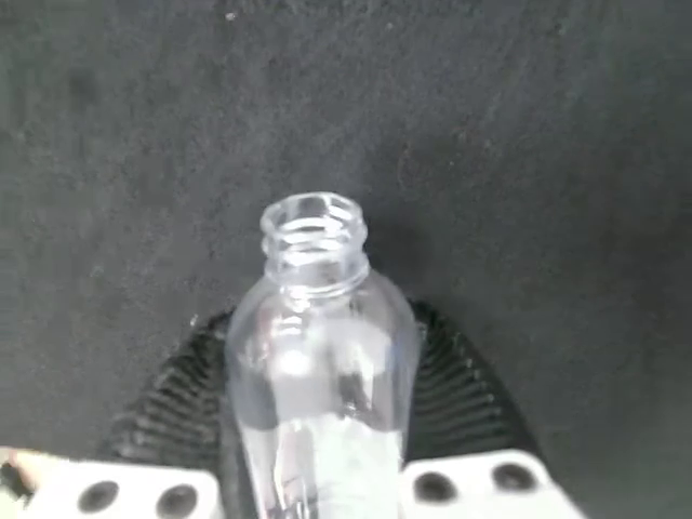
[request] Depth reading at point (234, 236)?
[reply] 12.7 centimetres.
[request] How far from the camera would you say point (636, 366) is?
[reply] 13.3 centimetres.
[request] What's the distance from my viewpoint to point (165, 110)?
[reply] 11.1 centimetres.
[request] How distant is point (521, 60) from point (425, 124)?
[reply] 2.2 centimetres.
[request] Is point (554, 183) more distant from the camera than 20 centimetres? Return a boolean.
[reply] False
